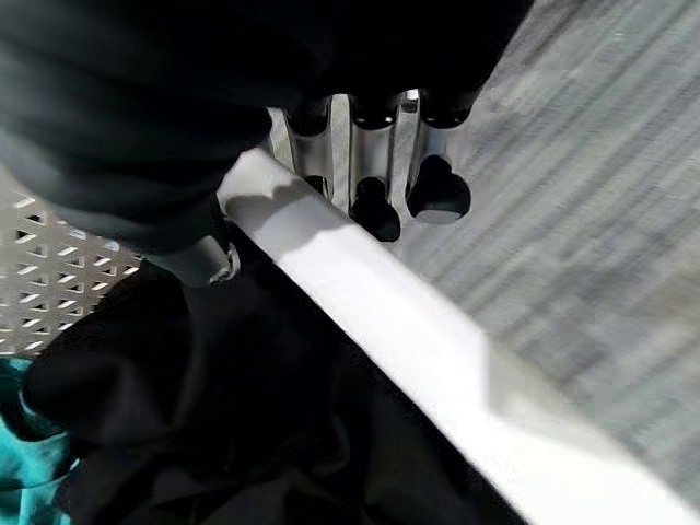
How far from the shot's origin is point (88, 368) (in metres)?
0.134

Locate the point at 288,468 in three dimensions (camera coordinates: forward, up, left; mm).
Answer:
(124, -68, 16)

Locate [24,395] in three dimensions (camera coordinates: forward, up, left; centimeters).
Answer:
(13.2, -4.5, 11.9)

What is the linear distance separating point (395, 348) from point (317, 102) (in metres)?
0.077

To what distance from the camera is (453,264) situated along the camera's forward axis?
789 mm

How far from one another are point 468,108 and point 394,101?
2.1 centimetres

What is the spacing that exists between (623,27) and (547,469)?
0.892 meters

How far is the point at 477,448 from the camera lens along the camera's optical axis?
0.080 meters

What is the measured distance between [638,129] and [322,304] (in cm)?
77.8

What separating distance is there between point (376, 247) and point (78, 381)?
12.7 centimetres

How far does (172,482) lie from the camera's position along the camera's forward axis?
0.131 m

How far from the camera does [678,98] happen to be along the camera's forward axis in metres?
0.565

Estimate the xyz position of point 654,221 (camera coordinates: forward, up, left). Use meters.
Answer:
(0.571, 0.096, -0.533)

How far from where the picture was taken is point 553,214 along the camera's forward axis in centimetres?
66.5

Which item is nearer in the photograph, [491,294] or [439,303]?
[439,303]

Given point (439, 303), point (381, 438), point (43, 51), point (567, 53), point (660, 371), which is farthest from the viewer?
point (567, 53)

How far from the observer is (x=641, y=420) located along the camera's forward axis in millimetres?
561

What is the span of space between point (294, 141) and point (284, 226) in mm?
43

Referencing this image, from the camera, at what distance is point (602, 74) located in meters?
0.640

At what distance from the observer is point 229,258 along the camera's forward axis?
0.101 metres

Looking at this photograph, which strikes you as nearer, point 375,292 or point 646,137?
point 375,292

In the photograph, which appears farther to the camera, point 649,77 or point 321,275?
point 649,77

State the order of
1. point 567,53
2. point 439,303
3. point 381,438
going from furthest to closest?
1. point 567,53
2. point 381,438
3. point 439,303
